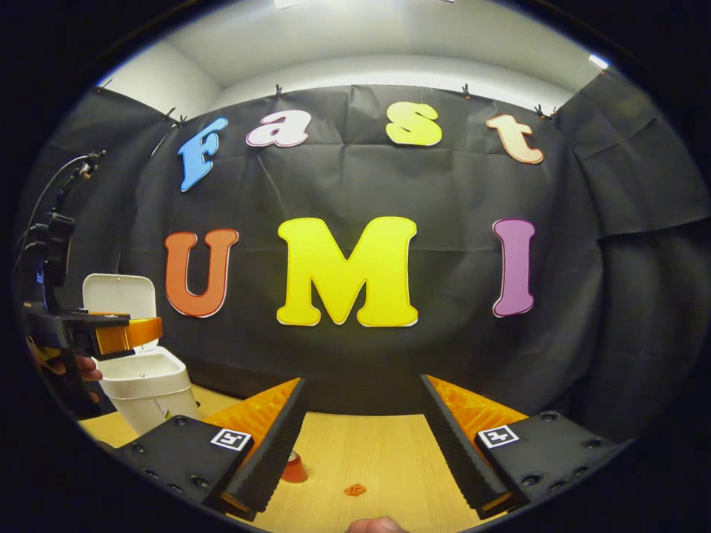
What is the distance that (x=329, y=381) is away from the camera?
579 millimetres

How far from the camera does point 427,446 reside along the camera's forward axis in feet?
1.366

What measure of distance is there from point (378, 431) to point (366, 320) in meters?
0.376

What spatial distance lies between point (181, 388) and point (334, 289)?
437mm

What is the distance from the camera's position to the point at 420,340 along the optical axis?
1.841 ft

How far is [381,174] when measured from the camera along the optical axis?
0.636 m

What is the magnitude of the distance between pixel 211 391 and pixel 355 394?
1.694ft

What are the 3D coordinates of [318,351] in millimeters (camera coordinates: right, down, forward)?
(-99, 249, 581)

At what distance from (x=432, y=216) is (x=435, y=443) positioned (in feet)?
2.271

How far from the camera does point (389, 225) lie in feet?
1.964

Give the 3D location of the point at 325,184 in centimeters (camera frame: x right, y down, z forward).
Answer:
(-8.6, -26.2, 63.5)

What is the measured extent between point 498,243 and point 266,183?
0.698 meters

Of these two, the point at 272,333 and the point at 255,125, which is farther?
the point at 255,125

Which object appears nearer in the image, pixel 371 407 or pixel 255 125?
pixel 371 407

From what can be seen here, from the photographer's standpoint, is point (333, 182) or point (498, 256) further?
point (333, 182)

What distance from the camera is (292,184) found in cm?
64.3

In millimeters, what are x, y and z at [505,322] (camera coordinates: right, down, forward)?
(412, 172, 547)

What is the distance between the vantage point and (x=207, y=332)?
1.961 feet

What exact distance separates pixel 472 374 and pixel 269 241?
0.714 metres

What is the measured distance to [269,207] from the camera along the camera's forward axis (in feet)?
2.098

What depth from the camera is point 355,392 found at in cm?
57.8
